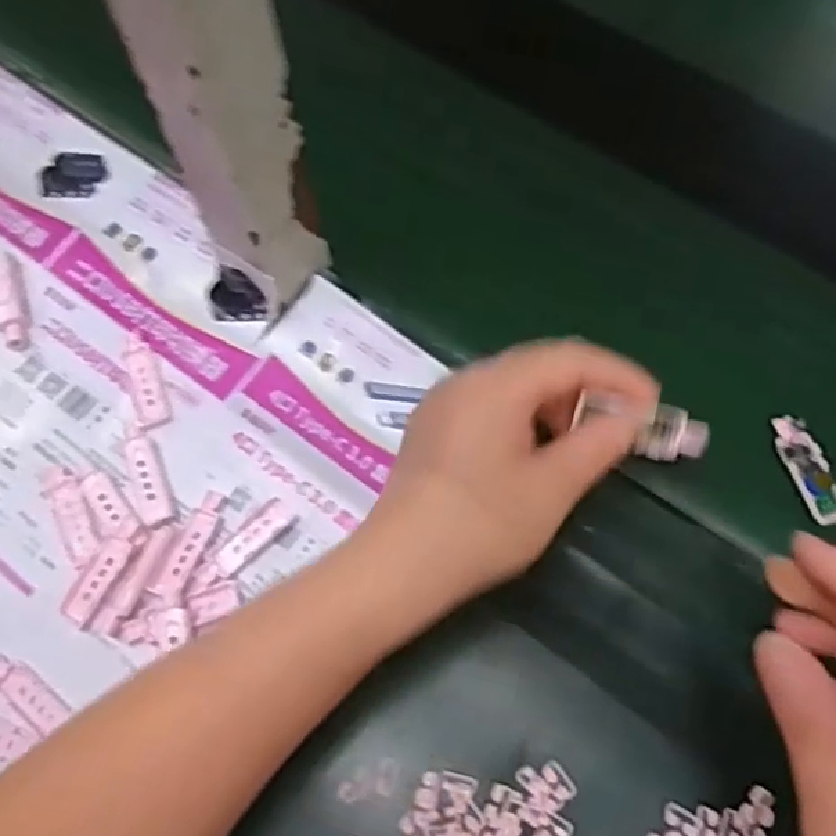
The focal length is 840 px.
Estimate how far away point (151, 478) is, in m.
0.40
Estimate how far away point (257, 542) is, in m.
0.39
